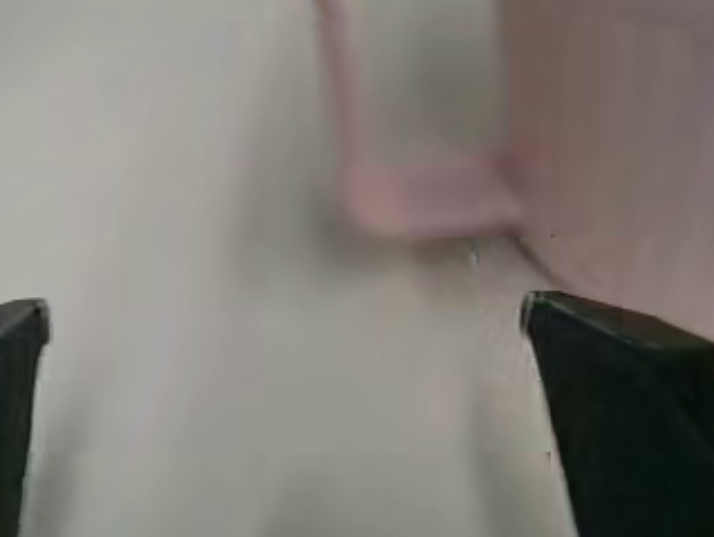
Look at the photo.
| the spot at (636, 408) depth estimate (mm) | 78 |
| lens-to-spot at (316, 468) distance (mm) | 142 |
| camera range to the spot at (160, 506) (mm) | 140 |
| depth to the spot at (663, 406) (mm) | 74 |
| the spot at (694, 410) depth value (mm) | 72 |
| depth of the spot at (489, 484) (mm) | 136 |
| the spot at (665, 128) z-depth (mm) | 115 |
